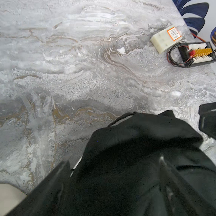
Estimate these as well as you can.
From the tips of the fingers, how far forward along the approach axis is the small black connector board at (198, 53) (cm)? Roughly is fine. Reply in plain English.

Roughly 33cm ahead of the tips.

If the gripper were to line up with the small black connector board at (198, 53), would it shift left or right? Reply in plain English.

From what I can see, right.

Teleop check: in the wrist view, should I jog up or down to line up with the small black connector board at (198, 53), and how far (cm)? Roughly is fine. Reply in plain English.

Estimate: 3cm up.

